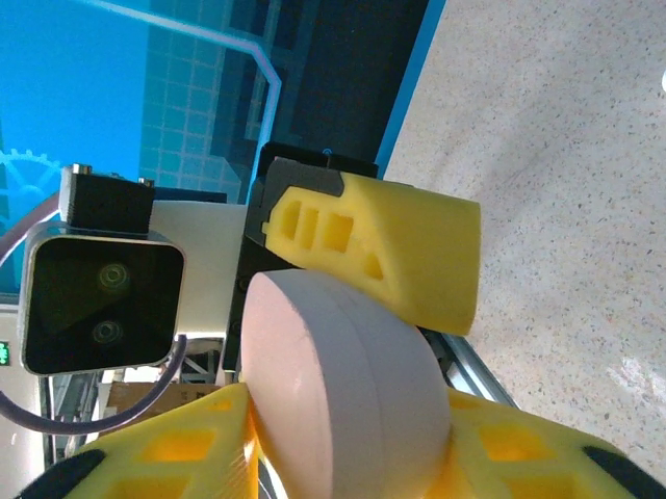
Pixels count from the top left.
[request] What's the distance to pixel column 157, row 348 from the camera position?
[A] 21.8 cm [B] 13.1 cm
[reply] [B]
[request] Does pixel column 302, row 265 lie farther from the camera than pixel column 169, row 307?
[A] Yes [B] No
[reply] [B]
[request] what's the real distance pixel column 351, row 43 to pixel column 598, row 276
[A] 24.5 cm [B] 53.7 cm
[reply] [B]
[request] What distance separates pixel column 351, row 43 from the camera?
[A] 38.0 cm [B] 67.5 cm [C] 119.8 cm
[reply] [B]
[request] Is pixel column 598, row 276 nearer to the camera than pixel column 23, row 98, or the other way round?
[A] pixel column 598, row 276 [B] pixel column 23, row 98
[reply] [A]
